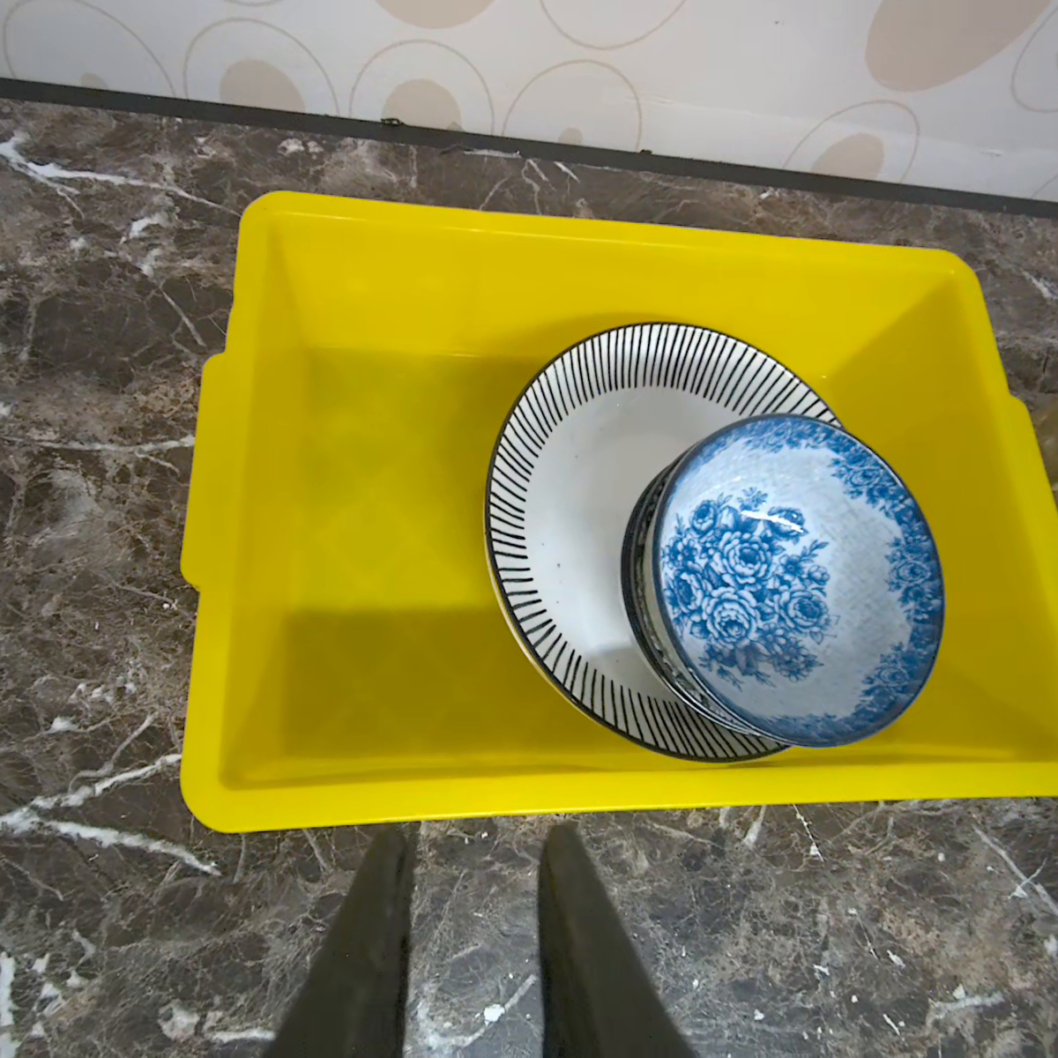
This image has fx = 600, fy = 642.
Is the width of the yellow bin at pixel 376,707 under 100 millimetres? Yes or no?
no
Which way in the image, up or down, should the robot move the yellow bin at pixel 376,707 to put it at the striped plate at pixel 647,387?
up
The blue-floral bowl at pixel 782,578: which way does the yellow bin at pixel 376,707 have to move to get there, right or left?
right
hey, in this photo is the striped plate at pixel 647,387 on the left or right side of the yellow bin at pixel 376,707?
right
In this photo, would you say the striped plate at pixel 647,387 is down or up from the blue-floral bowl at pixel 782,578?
up
